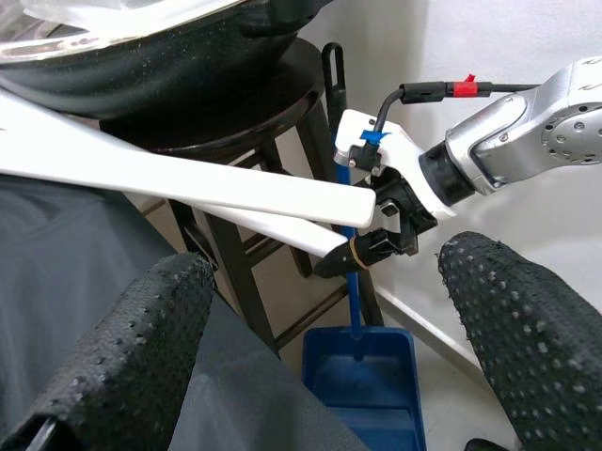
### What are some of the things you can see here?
Robot arm, stool, pan, dustpan, white strips

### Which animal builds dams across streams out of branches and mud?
The beaver

### Okay, pixel <293, 116> versus pixel <372, 29>: which one's closer to the camera? Answer in a sentence.
Between pixel <372, 29> and pixel <293, 116>, the nearer to the camera turns out to be pixel <293, 116>.

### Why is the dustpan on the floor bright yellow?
The dustpan isn't yellow; it's blue.

### The black stool located at <234, 123> is further than pixel <164, 425> by how much? Answer in a sentence.
Subtracting the depth of pixel <164, 425> from that of the black stool located at <234, 123> gives 32.1 cm.

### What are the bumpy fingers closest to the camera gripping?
They are open and don't appear to be gripping anything.

### Out of pixel <196, 112> and pixel <83, 268>, which is closer in? Answer in a sentence.
Between pixel <196, 112> and pixel <83, 268>, the one more in the foreground is pixel <83, 268>.

